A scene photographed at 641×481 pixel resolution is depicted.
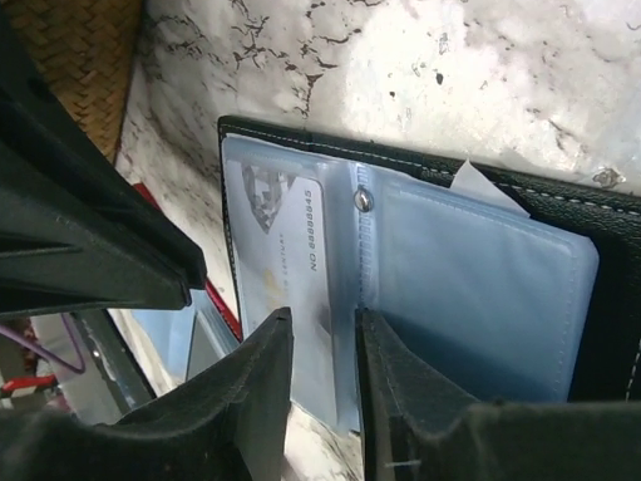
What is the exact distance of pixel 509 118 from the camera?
3.96 inches

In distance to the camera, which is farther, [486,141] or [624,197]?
[486,141]

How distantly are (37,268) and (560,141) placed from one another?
0.16 meters

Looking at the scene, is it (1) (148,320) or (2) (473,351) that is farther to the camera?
(1) (148,320)

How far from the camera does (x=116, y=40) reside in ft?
0.74

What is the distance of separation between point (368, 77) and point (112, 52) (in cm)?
15.3

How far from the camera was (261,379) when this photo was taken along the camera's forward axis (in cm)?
9.5

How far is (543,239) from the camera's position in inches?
3.38

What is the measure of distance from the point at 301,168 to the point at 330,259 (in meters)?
0.03

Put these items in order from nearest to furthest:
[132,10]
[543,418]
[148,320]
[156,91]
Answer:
1. [543,418]
2. [132,10]
3. [156,91]
4. [148,320]

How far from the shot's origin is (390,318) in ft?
0.45

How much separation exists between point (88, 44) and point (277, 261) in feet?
0.45

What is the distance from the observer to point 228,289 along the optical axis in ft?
0.78

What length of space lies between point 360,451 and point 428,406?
11.9 centimetres

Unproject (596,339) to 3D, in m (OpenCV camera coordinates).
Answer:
(0.051, 0.018, 0.088)

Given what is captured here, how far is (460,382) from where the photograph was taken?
0.12m

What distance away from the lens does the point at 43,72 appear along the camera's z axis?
22.0cm

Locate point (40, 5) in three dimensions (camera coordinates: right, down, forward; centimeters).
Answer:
(-10.6, -8.9, 19.3)

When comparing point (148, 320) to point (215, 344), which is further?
point (148, 320)

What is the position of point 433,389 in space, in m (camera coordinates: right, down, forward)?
(0.020, 0.026, 0.084)

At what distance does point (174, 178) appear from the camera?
250mm

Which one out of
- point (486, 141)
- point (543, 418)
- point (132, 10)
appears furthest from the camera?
point (132, 10)

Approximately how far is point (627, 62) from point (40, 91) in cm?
17.1
